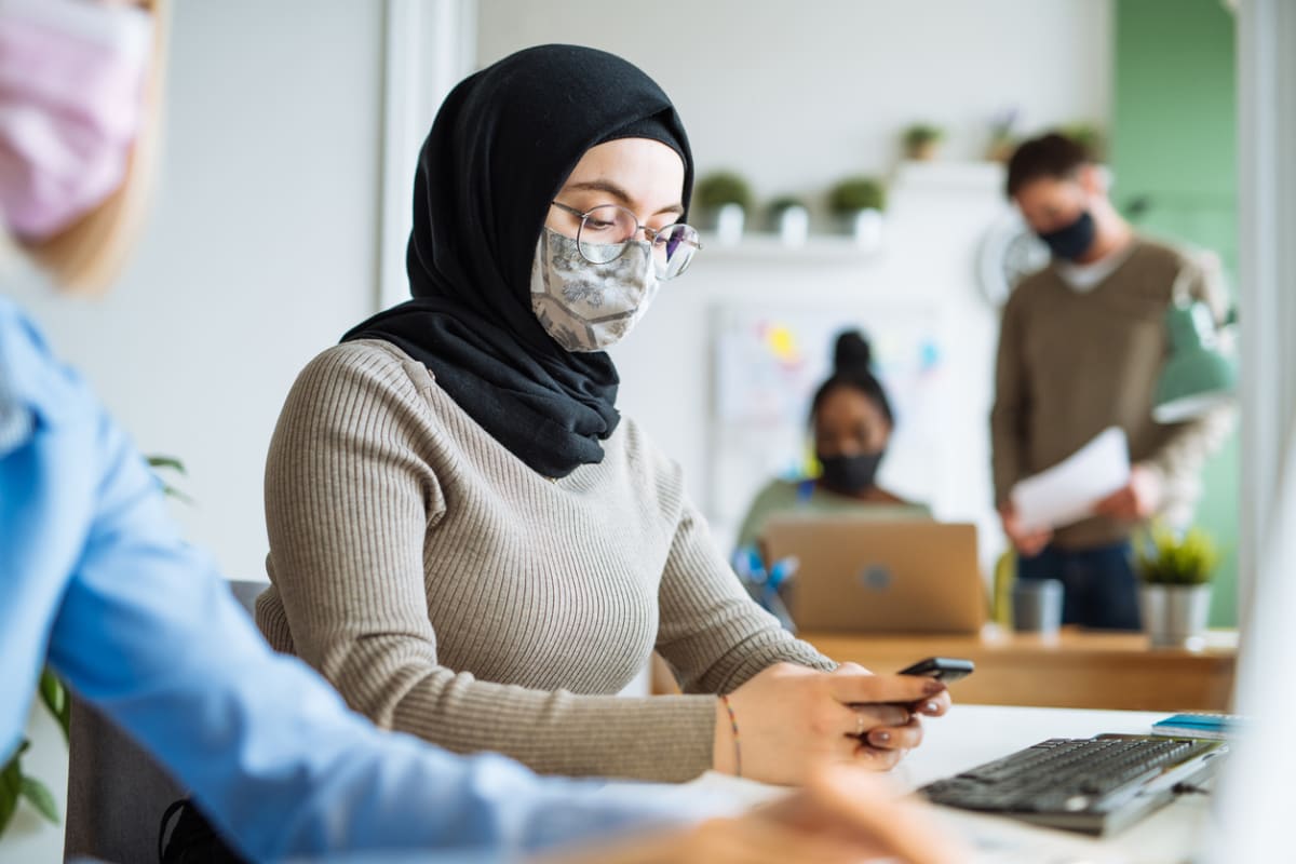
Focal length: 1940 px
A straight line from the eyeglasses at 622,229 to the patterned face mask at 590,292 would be 0.07 metres long.
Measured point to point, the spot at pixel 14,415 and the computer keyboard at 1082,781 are 0.81 metres apart.
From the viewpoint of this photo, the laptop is 3.09 metres away.
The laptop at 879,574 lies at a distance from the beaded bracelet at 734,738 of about 1.56 metres.
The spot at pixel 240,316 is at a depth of 2.76 metres.
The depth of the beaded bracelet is 1.55 metres.
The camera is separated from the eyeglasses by 1.88 metres.
